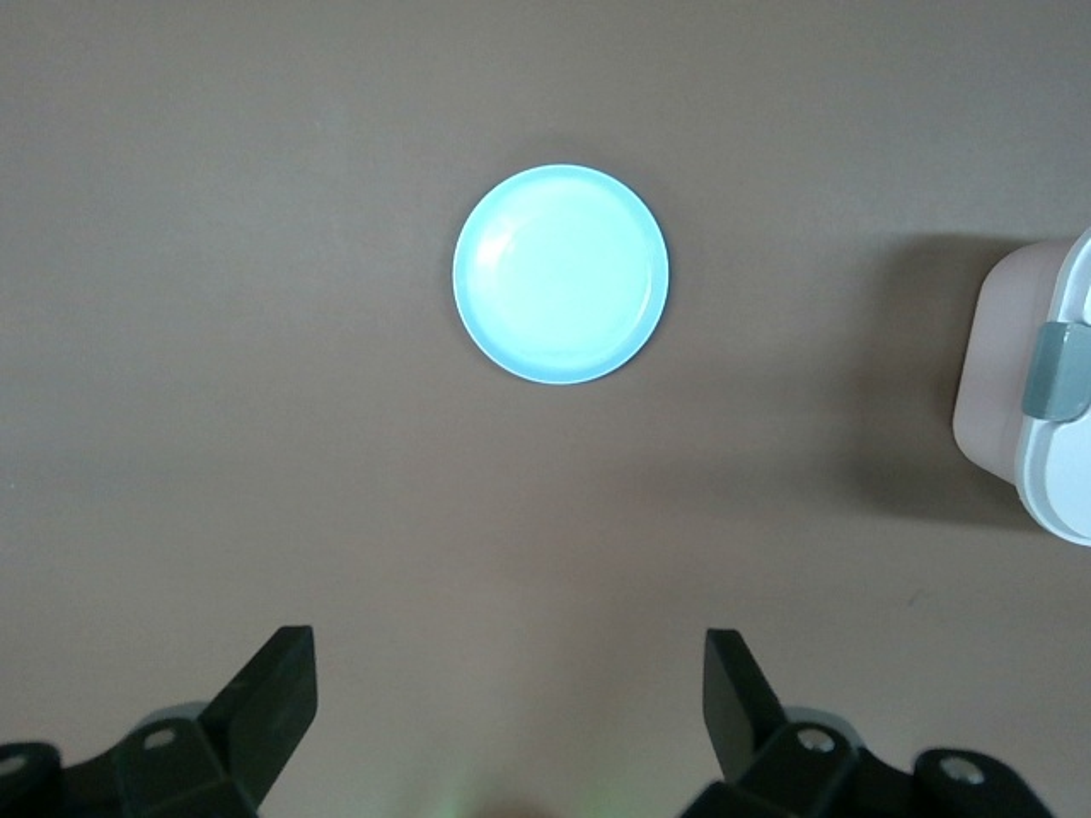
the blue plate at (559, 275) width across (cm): 18.4
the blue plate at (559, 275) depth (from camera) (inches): 22.7
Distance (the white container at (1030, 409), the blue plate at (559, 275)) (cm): 36.4
